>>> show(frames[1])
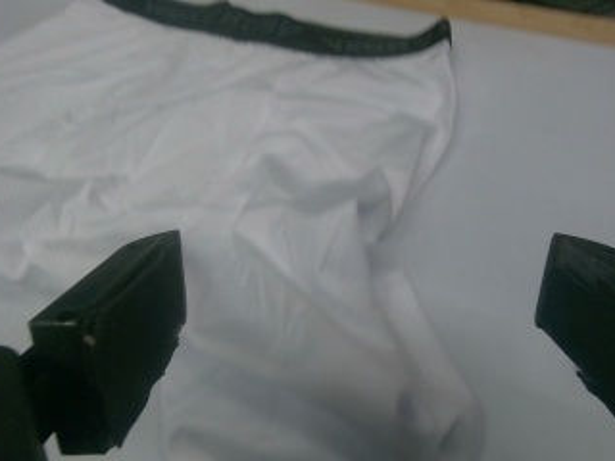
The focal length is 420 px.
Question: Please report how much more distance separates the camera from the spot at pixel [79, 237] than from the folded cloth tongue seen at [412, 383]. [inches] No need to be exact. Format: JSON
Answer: {"result_in": 2}

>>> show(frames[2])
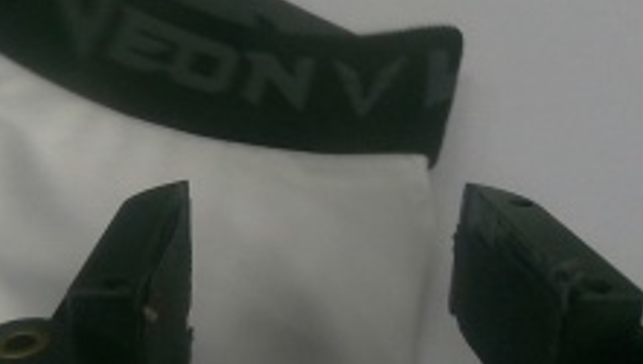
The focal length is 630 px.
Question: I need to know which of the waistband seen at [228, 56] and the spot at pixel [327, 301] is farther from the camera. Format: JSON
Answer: {"result": "waistband seen at [228, 56]"}

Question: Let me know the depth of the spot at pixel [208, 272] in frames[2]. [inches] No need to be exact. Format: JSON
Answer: {"result_in": 5}

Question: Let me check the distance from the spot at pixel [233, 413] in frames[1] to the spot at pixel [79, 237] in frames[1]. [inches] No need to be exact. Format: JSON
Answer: {"result_in": 5}

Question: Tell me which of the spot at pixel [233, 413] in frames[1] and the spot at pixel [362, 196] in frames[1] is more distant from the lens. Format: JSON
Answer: {"result": "spot at pixel [362, 196] in frames[1]"}

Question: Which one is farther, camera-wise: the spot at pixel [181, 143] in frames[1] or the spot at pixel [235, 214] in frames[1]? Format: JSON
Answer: {"result": "spot at pixel [181, 143] in frames[1]"}

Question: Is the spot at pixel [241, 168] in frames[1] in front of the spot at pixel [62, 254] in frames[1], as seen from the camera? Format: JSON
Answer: {"result": false}

